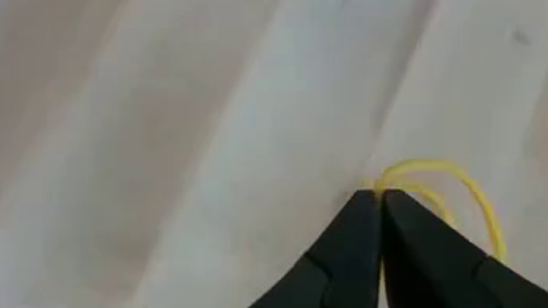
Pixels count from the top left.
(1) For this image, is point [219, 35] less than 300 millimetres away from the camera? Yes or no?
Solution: yes
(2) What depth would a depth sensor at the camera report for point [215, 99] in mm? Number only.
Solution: 154
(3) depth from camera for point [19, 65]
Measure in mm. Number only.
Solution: 157
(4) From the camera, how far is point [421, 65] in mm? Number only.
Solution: 155
